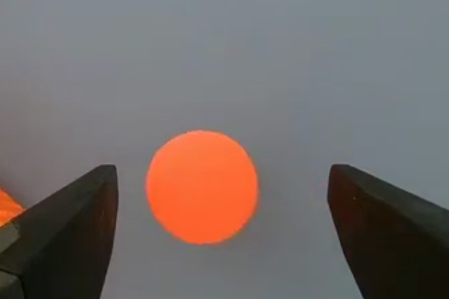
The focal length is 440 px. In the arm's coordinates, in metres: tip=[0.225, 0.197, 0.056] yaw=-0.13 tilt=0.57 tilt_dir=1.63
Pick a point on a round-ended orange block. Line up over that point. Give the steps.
Round-ended orange block: at (202, 179)
Going straight down, the gripper lands at: (225, 188)
Error right in the image ≈ -0.005 m
Error up in the image ≈ 0.002 m
Image right, in the arm's axes = (cos(yaw), sin(yaw)) = (cos(-0.13), sin(-0.13)) = (0.992, -0.130)
Image up, in the arm's axes = (-sin(yaw), cos(yaw)) = (0.130, 0.992)
Move = error right × image right + error up × image up = -0.005 × (0.992, -0.130) + 0.002 × (0.130, 0.992) = (-0.005, 0.003) m
New position = tip + move = (0.225, 0.197) + (-0.005, 0.003) = (0.220, 0.200) m
Length of the move = √((-0.005)² + 0.003²) = 0.006 m
Lined up already (within 0.02 m)? 0.006 < 0.02, so yes
